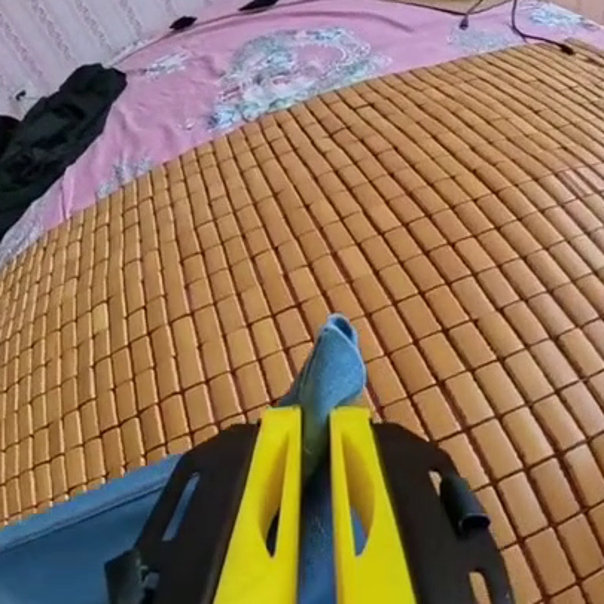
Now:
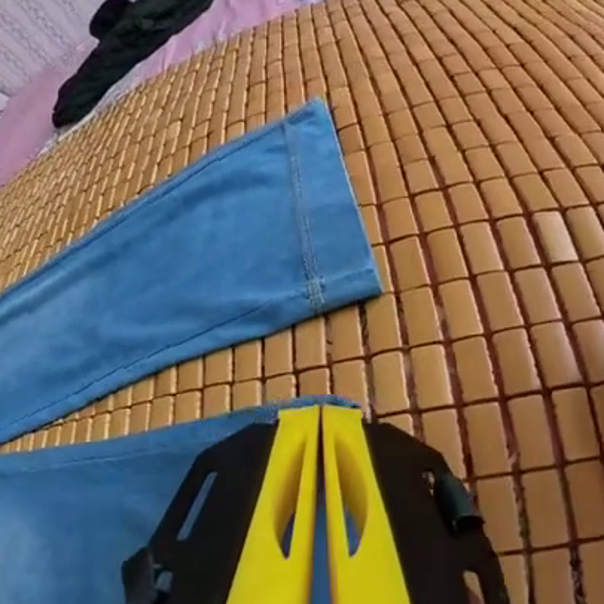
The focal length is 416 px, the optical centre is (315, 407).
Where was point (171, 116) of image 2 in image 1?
[92, 295]
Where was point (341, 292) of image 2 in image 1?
hidden
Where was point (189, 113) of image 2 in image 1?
[115, 293]
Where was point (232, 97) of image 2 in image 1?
[165, 274]
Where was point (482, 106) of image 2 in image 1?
[476, 299]
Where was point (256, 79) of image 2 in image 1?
[188, 248]
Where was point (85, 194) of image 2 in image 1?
[7, 397]
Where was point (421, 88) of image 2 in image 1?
[400, 273]
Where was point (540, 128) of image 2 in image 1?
[542, 325]
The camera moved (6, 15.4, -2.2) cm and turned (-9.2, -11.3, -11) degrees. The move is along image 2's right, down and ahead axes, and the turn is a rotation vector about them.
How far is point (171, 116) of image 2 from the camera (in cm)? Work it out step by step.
In image 1: (92, 295)
Lens distortion: too large to triangulate
Depth by eye ~ 46.8 cm
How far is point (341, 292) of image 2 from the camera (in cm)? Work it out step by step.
In image 1: hidden, so can't triangulate
Depth by eye ~ 25.9 cm
